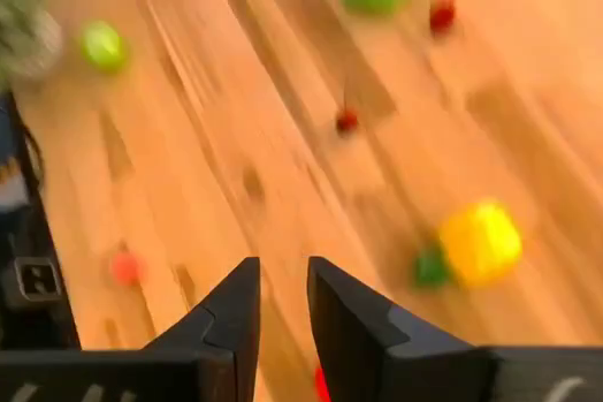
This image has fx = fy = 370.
Operator: A vertical partition drawn in the image halfway between the red ball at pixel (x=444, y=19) and the green fruit at pixel (x=104, y=45) splits the picture in two. Which part holds the red ball: right or left?
Robot: right
Operator: If this photo were turned upside down, would the green fruit at pixel (x=104, y=45) show up to the left or right of the red ball?
Robot: right
